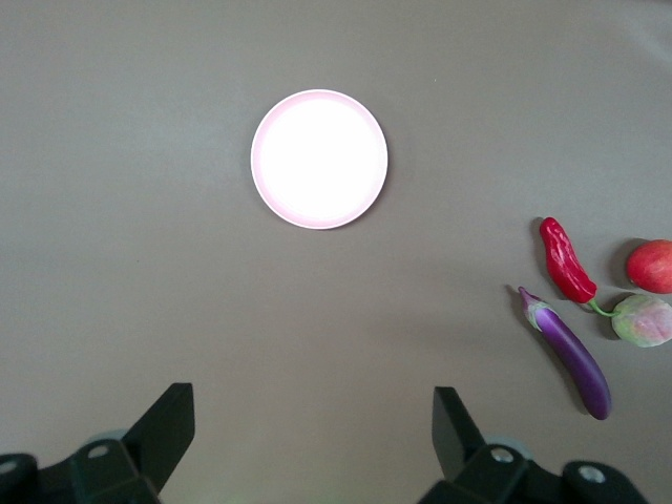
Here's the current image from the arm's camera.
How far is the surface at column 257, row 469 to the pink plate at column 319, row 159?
It's about 520 millimetres.

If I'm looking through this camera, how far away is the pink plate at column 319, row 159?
The camera is 604 millimetres from the pink plate at column 319, row 159.

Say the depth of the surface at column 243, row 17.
Estimated at 586 millimetres.

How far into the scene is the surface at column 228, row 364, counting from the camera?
657 millimetres, roughly.

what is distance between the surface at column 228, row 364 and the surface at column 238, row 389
roughly 44 millimetres

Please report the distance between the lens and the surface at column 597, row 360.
638 millimetres.

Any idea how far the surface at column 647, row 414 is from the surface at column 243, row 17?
My estimate is 874 millimetres.

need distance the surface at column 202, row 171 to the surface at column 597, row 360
That's roughly 684 millimetres.

